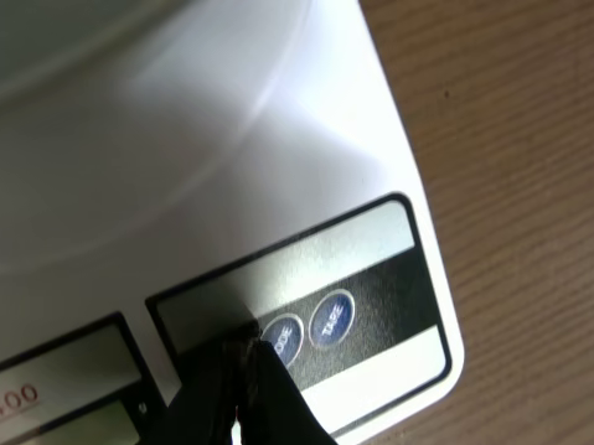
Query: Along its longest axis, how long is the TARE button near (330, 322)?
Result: 1.6 centimetres
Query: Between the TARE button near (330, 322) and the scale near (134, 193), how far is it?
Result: 5.7 centimetres
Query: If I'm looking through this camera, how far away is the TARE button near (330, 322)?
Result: 10.1 centimetres
